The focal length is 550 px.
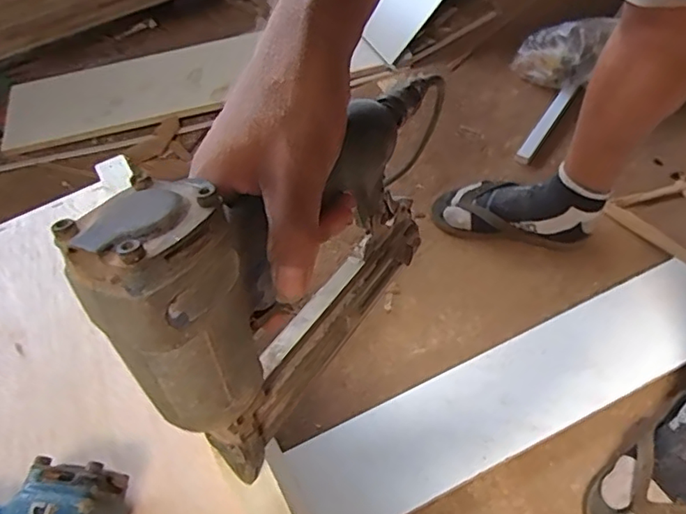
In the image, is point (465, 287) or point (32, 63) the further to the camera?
point (32, 63)

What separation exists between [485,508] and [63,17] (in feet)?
4.074

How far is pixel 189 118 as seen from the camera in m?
1.196

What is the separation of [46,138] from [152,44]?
424 mm

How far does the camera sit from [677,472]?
1.956 feet

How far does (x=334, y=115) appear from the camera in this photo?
25.0 cm

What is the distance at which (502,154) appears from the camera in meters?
0.970

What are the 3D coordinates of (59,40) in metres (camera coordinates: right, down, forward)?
(-0.633, -0.485, 1.231)

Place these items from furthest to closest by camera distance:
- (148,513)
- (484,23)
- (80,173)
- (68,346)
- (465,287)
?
1. (484,23)
2. (80,173)
3. (465,287)
4. (68,346)
5. (148,513)

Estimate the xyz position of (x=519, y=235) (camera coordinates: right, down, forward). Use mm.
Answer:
(272, -33, 848)

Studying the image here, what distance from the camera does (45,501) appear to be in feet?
0.912

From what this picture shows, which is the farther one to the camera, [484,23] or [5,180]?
[484,23]

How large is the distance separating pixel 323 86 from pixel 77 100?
3.595ft

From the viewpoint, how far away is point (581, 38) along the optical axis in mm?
939

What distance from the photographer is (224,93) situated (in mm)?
1208

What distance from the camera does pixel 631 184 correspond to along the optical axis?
3.025 ft

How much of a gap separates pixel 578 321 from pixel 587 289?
6.1 cm

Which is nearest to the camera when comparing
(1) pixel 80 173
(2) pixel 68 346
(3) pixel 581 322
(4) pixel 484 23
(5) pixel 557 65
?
(2) pixel 68 346

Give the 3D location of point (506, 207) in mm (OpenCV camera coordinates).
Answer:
(245, -75, 825)

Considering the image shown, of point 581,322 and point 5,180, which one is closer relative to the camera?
point 581,322

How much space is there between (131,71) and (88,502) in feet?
3.661

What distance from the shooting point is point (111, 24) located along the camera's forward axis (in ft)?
4.239

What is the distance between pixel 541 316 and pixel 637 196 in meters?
0.299
